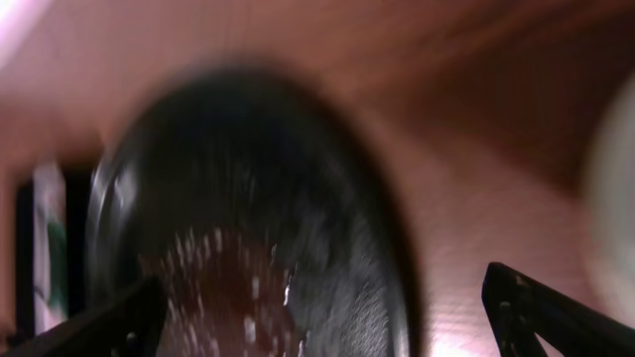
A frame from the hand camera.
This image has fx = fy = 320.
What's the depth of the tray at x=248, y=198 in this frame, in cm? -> 24.7 cm.
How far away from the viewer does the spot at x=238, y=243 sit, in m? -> 0.252 m.
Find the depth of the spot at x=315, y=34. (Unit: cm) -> 22.1 cm.
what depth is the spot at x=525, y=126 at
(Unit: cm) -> 15.1 cm.
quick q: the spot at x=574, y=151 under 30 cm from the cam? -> Yes.
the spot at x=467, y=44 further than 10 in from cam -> No.
